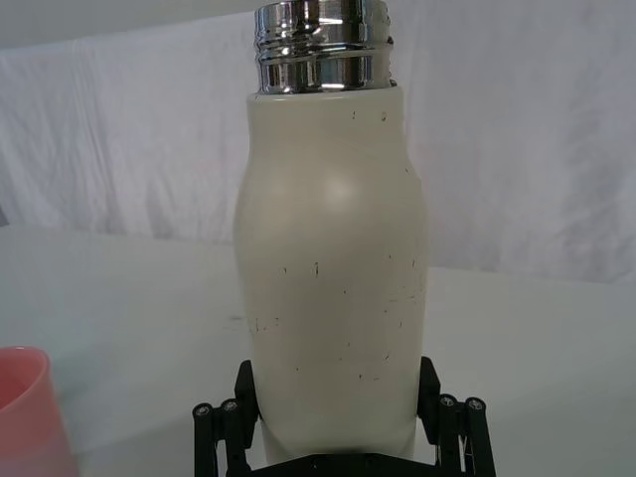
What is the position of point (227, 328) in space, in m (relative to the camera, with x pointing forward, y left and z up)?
(0.380, 0.092, -0.081)

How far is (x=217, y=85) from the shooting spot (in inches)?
22.25

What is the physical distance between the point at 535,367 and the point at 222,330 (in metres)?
0.273

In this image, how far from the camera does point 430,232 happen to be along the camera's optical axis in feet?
1.723

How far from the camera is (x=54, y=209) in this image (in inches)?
31.09

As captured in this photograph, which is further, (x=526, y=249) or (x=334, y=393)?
(x=526, y=249)

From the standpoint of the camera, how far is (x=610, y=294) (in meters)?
0.392

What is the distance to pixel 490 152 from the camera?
18.32 inches

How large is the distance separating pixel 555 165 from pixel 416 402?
1.330 ft

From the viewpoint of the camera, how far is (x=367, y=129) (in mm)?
107

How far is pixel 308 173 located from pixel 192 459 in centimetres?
22.0

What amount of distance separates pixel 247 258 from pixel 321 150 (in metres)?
0.040

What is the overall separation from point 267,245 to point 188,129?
0.561 m

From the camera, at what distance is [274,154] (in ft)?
0.362

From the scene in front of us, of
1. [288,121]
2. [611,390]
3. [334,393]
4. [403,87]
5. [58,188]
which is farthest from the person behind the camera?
[58,188]

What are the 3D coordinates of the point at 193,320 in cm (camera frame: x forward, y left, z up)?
(39.9, 13.1, -7.7)

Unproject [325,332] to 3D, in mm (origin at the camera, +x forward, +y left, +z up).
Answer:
(120, -1, -27)

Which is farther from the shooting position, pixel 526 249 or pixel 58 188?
pixel 58 188

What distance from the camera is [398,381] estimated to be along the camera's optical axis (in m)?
0.137

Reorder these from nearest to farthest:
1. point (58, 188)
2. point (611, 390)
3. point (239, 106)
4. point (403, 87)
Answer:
1. point (611, 390)
2. point (403, 87)
3. point (239, 106)
4. point (58, 188)

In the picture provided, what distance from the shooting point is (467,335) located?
1.137 ft

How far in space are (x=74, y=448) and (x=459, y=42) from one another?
1.693ft

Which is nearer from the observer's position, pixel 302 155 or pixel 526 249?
pixel 302 155
